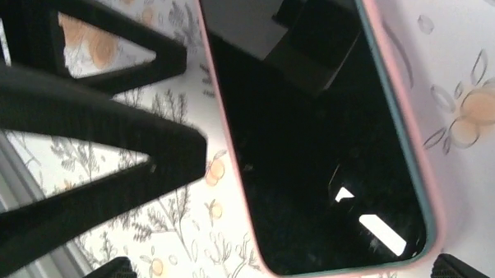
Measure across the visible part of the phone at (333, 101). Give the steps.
True size ≈ 7.1 cm
Edge pixels: (226, 132), (392, 85)
Size in pixels = √((392 - 226)² + (132 - 85)²) = 173 px
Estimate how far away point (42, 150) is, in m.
0.257
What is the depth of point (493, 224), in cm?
11.4
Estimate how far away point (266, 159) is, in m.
0.144
